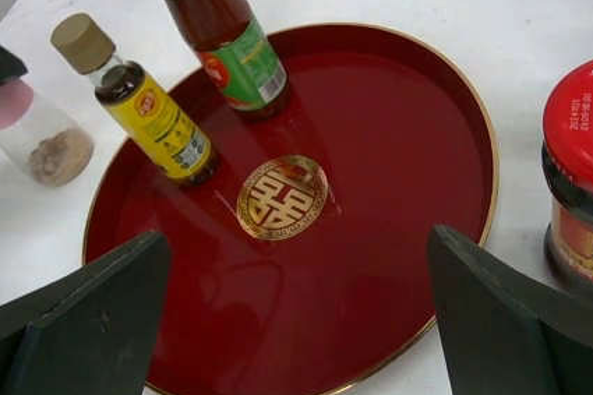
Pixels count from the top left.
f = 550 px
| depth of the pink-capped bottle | 45.4 centimeters |
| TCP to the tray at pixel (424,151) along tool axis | 17.1 centimeters |
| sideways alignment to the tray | Right 8.2 centimeters |
